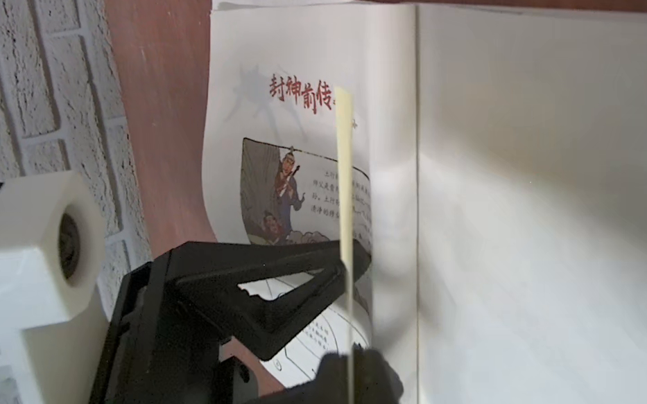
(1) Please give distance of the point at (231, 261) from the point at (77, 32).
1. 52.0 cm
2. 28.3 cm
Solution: 1
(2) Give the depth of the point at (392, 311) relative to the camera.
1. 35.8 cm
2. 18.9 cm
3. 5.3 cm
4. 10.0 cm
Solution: 2
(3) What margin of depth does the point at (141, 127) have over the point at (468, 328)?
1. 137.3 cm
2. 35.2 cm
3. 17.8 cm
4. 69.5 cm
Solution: 2
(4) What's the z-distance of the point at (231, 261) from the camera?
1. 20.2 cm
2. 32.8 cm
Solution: 1
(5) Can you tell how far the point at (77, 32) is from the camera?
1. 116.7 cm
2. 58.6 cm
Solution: 2
